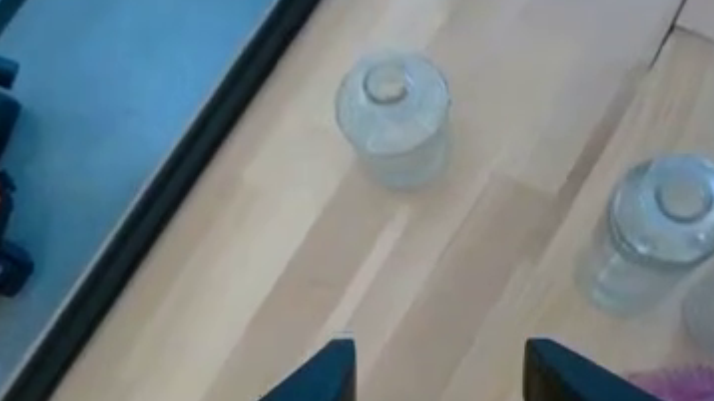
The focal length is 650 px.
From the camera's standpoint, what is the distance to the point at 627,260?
28.3 cm

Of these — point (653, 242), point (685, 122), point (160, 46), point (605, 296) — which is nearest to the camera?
point (653, 242)

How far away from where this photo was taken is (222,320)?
0.458 m

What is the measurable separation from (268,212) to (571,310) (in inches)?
8.89

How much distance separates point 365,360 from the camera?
1.413 ft

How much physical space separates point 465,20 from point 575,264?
218 millimetres

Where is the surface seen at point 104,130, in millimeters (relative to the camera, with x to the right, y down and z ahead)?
(-589, -160, 1547)

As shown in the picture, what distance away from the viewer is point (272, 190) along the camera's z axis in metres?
0.486

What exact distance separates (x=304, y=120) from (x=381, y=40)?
8.8 cm

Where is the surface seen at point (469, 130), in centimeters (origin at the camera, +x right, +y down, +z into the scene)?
(8.3, -5.0, 47.5)

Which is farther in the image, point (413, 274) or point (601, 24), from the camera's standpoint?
point (601, 24)

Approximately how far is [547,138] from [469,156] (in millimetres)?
57

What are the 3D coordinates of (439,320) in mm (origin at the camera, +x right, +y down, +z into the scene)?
(56, 81, 431)

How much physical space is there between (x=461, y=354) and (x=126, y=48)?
142.9 centimetres

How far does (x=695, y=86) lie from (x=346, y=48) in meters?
0.252

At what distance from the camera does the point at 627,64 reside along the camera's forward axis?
1.544 ft

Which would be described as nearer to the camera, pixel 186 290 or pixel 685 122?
pixel 685 122

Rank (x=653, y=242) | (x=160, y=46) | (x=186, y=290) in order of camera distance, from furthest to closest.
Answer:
(x=160, y=46)
(x=186, y=290)
(x=653, y=242)

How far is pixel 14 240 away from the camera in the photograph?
1.483 metres

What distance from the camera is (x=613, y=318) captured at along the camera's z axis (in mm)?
375

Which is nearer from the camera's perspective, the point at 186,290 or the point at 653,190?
the point at 653,190

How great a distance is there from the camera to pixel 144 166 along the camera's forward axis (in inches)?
58.79

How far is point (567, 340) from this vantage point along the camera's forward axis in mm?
375
